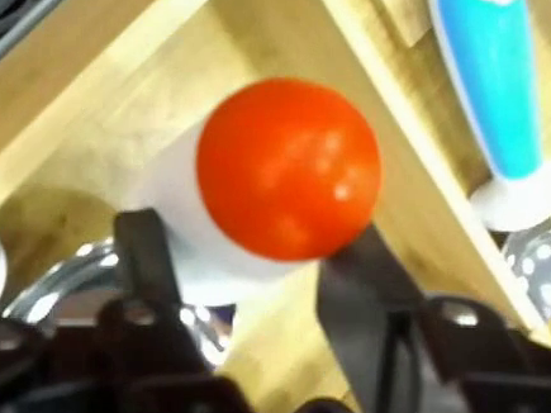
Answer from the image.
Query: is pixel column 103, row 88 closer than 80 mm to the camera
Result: No
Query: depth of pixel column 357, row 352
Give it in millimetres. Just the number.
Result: 157
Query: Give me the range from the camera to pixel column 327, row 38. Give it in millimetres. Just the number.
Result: 226
